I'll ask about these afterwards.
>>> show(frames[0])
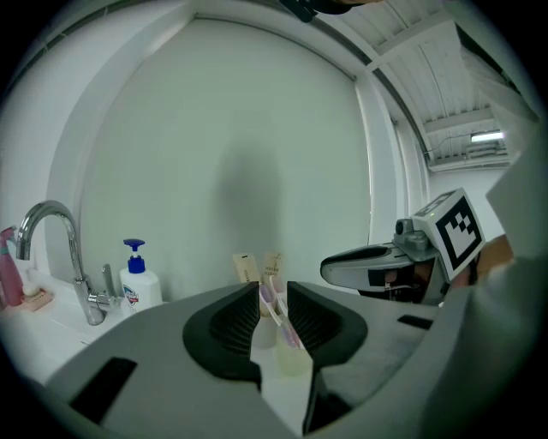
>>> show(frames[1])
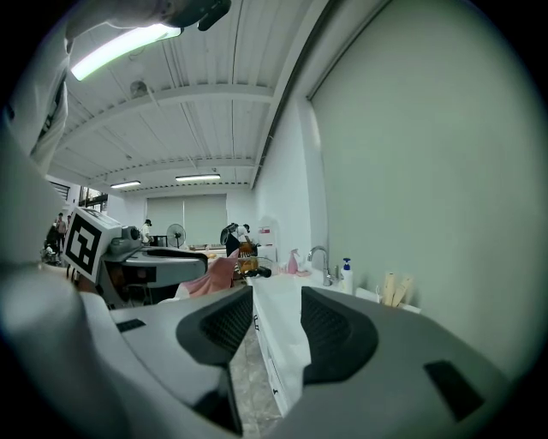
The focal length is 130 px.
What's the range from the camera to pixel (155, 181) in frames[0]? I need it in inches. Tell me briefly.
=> That's 12.4 inches.
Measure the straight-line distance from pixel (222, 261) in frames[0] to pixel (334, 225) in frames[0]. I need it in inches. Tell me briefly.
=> 21.2 inches
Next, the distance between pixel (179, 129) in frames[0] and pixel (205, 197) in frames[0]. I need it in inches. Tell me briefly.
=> Straight line: 10.4 inches.
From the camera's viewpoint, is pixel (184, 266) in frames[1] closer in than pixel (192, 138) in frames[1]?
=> yes
